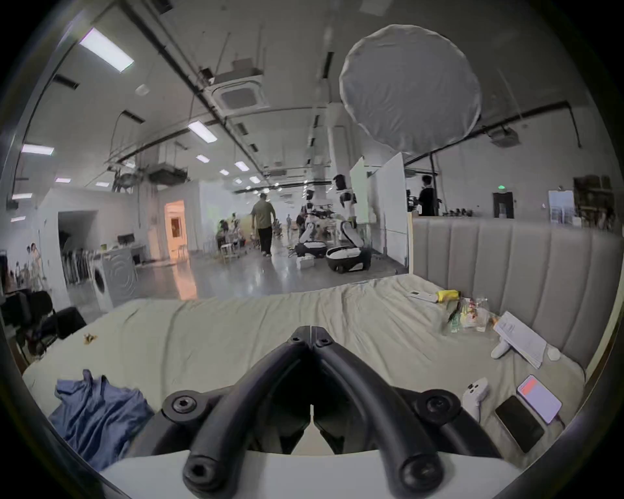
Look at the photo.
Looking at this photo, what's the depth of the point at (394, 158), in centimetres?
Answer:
Roughly 244.4 cm.
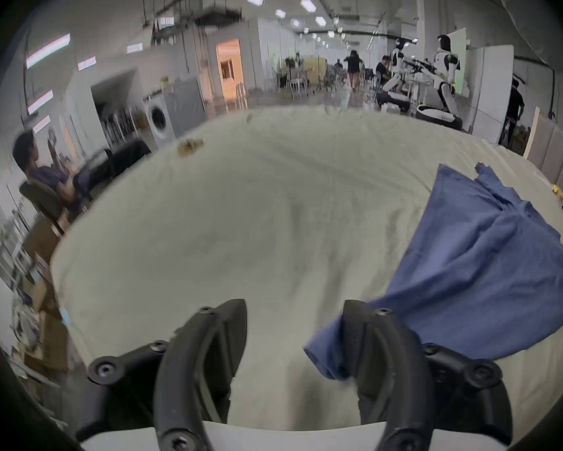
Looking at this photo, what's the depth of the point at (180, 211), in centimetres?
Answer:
Roughly 23.7 cm.
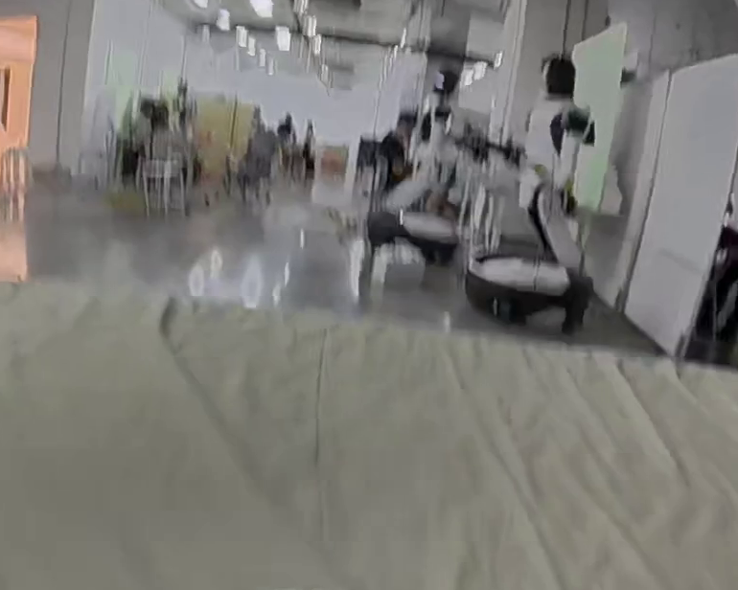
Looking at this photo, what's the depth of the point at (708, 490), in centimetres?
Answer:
Roughly 61.1 cm.
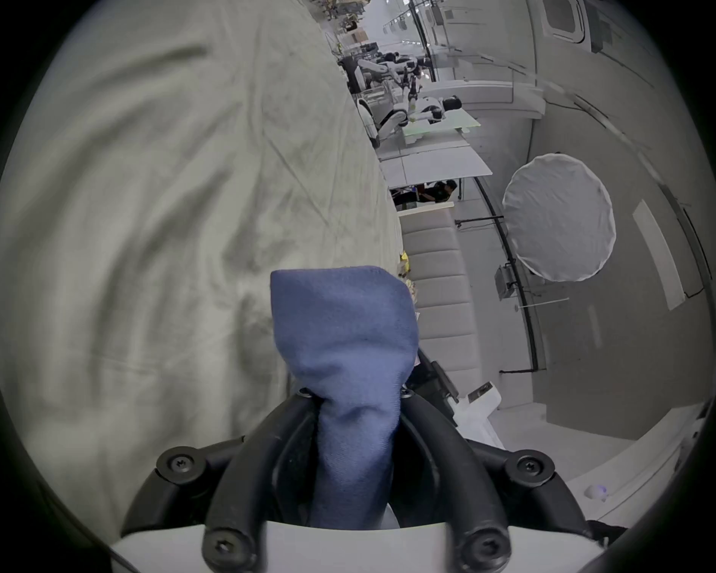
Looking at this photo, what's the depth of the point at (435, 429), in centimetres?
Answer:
Roughly 6.4 cm.
